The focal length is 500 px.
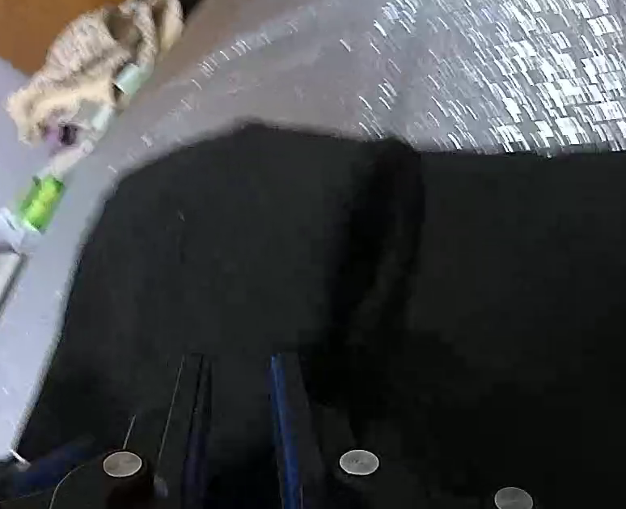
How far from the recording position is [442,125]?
210 millimetres

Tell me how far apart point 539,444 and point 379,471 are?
6.8 centimetres

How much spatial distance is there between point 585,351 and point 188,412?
0.104m

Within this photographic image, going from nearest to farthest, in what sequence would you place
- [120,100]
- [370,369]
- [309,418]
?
[309,418]
[370,369]
[120,100]

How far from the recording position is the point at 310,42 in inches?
13.11

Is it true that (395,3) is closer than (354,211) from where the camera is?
No

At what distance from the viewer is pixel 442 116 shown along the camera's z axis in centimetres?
21.3

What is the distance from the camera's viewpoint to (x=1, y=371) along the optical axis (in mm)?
403

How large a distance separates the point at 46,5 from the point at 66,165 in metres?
0.561

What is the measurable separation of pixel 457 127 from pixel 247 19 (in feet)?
1.123

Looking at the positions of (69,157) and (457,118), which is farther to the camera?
(69,157)

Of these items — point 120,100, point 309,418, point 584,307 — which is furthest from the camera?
point 120,100

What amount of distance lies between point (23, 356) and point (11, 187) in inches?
53.90

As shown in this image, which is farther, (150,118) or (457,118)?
(150,118)

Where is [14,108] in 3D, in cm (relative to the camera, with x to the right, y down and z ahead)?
(-74.9, -37.4, 106.3)

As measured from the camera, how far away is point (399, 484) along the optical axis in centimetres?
7.1

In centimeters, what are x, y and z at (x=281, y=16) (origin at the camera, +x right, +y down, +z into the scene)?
(-2.3, -20.9, 40.4)

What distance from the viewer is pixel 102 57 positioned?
2.866 feet

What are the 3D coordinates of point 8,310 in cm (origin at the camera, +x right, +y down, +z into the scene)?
(-34.3, 6.7, 49.0)

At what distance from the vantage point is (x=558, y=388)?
0.121 meters

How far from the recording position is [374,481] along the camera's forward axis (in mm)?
71

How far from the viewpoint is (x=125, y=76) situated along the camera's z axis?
84.7cm

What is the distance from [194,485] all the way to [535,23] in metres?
0.231
